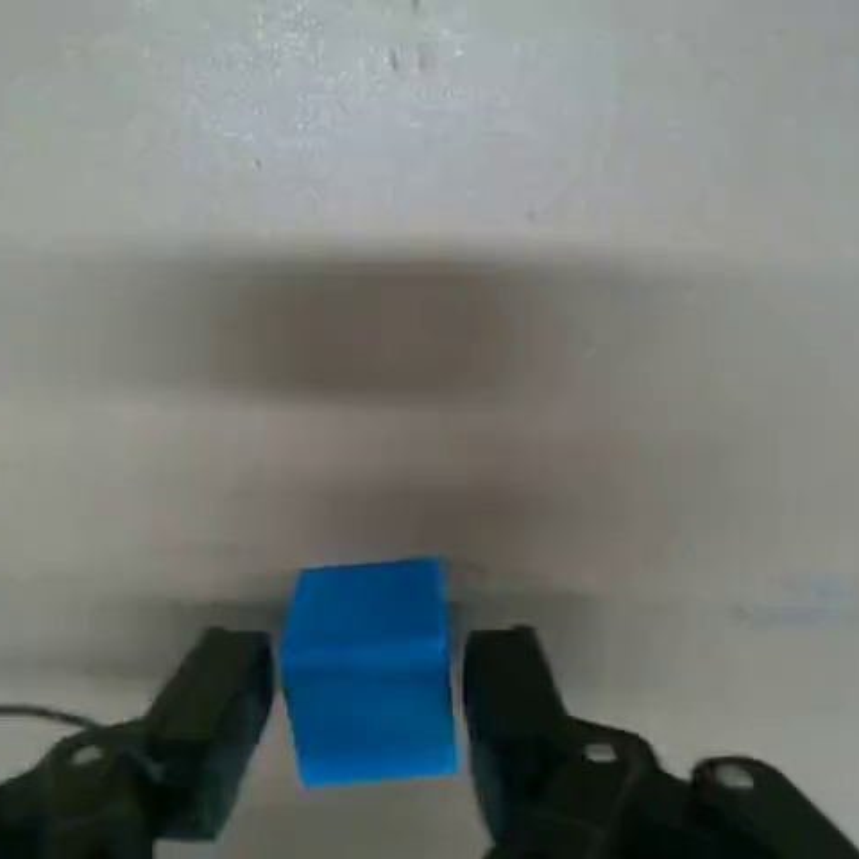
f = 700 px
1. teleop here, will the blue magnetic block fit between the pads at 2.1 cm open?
no
